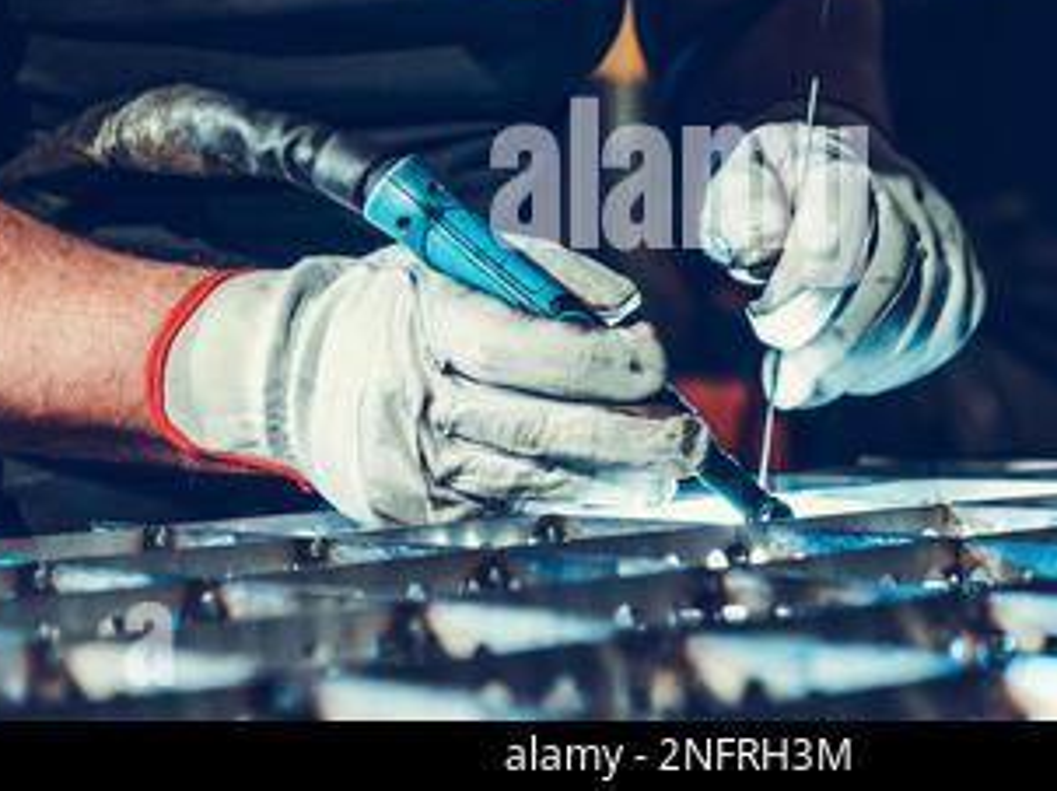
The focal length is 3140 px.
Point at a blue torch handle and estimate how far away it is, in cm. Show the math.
Position in the image: (463, 243)
Edges: (376, 183), (600, 323)
Apparent span = sqrt((600 - 376)**2 + (323 - 183)**2) = 264 px
True span ~ 9.4 cm
Depth = focal length * true span / apparent span = 3140 * 9.4 / 264 = 111.8 cm
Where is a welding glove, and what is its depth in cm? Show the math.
Position in the image: (425, 393)
Edges: (152, 358), (705, 428)
Apparent span = sqrt((705 - 152)**2 + (428 - 358)**2) = 557 px
True span ~ 19.7 cm
Depth = focal length * true span / apparent span = 3140 * 19.7 / 557 = 111.1 cm
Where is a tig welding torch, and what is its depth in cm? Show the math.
Position in the image: (351, 187)
Edges: (92, 110), (785, 509)
Apparent span = sqrt((785 - 92)**2 + (509 - 110)**2) = 800 px
True span ~ 29.7 cm
Depth = focal length * true span / apparent span = 3140 * 29.7 / 800 = 116.6 cm
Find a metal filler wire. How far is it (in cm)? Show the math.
Position in the image: (778, 358)
Edges: (761, 484), (817, 78)
Apparent span = sqrt((817 - 761)**2 + (484 - 78)**2) = 410 px
True span ~ 16.6 cm
Depth = focal length * true span / apparent span = 3140 * 16.6 / 410 = 127.1 cm
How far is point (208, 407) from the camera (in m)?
1.14
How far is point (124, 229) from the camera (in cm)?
127.2
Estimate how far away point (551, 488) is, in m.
1.11
